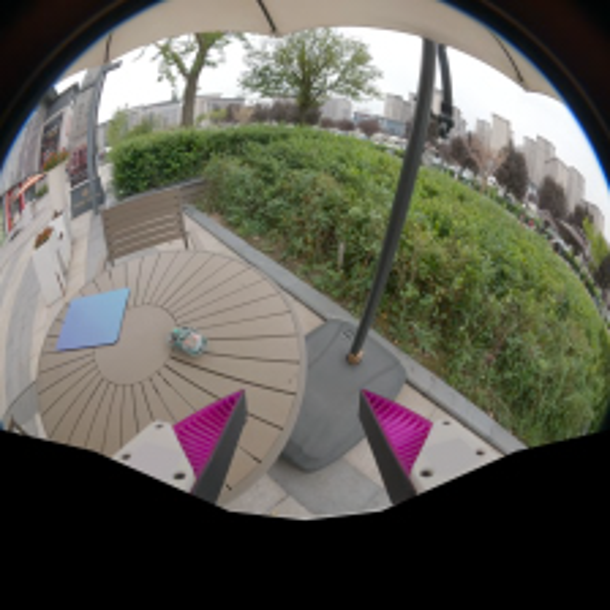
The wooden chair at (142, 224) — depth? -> 994 millimetres.
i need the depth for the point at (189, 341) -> 452 millimetres.
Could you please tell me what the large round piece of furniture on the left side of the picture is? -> It is a round slatted table.
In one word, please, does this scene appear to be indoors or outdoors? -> Outdoors
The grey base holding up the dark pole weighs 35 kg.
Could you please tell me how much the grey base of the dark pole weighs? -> The grey base weighs 35 kg.
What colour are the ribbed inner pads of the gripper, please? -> The ribbed pads are magenta.
